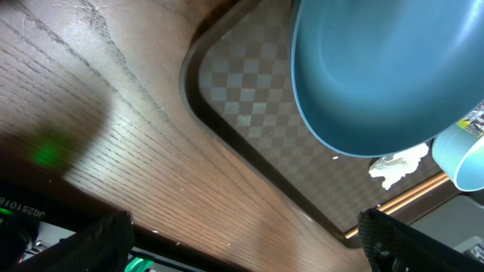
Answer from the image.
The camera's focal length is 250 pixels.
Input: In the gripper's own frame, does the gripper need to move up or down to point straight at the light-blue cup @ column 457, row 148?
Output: down
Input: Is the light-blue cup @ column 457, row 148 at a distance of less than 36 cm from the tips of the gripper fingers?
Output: yes
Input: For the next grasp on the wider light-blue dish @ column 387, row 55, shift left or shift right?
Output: right
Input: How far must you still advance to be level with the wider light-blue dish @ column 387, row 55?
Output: 15.7 cm
